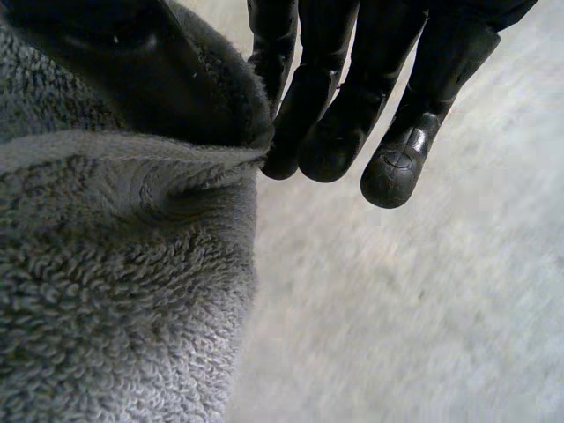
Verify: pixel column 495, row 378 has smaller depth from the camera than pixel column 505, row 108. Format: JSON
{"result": true}
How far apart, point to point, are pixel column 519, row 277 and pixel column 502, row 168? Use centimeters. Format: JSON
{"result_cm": 21.6}
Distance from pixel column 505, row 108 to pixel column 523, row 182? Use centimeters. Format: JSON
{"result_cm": 16.4}
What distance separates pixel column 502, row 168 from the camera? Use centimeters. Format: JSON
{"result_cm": 69.9}
